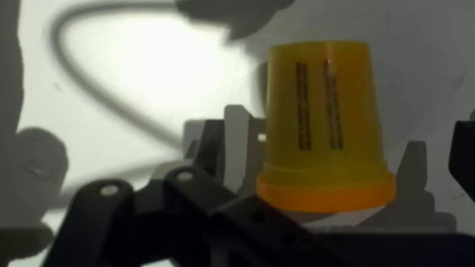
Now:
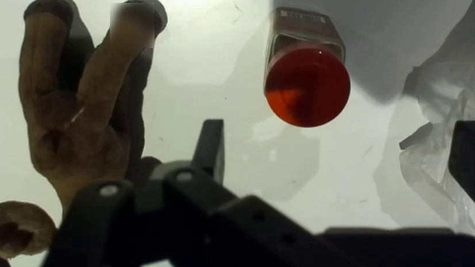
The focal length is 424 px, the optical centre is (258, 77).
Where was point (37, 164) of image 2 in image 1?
out of view
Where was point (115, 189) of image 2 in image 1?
on the gripper
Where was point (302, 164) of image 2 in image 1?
hidden
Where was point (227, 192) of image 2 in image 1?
on the gripper
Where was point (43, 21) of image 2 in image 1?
out of view
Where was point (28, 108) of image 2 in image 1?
out of view
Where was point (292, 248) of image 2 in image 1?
on the gripper
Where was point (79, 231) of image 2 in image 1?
on the gripper
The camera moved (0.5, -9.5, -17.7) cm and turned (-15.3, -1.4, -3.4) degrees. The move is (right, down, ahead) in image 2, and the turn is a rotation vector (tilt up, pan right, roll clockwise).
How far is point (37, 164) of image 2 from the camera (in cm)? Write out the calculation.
In image 1: out of view, so can't triangulate
Estimated depth ≈ 25.8 cm
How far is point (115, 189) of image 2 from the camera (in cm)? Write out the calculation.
In image 1: it moves with the camera, so can't triangulate
Estimated depth ≈ 10.7 cm
